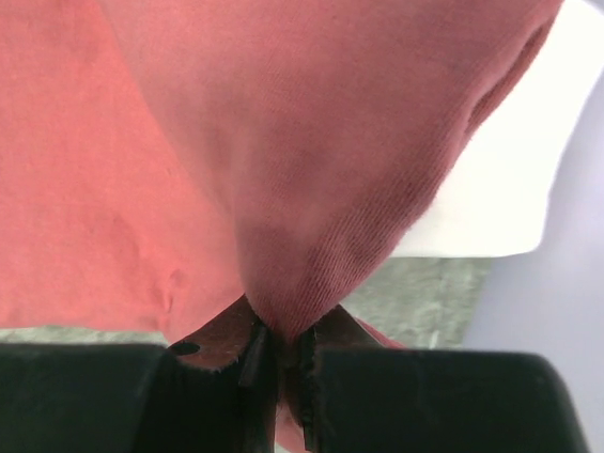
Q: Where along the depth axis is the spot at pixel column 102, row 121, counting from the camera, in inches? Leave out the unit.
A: 7.8
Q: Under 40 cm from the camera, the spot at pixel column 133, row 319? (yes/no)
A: yes
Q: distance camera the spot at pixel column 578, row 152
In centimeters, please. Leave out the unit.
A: 37.3
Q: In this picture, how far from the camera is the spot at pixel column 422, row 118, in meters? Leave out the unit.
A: 0.099
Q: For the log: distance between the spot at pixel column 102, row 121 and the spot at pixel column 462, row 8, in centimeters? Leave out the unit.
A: 16.6
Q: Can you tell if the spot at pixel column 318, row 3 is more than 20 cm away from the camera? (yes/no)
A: no
